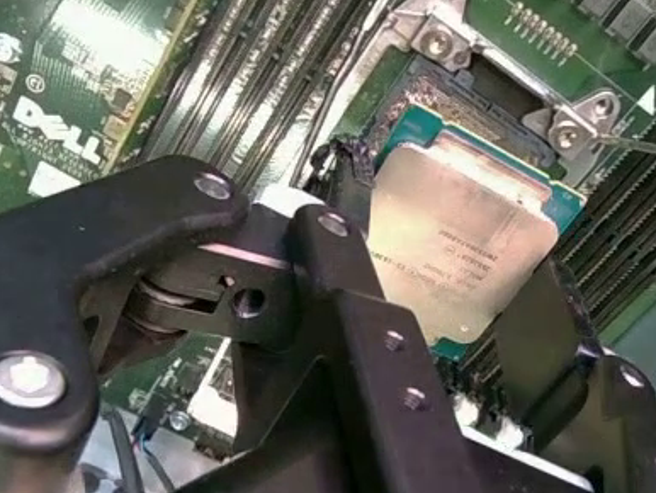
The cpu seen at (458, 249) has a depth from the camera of 150 millimeters.
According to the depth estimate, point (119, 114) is 207 millimeters from the camera.
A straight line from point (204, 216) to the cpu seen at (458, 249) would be 67 millimeters long.
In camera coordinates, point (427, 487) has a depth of 66 millimeters.
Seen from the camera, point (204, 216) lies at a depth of 104 millimeters.
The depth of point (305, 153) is 206 millimeters.
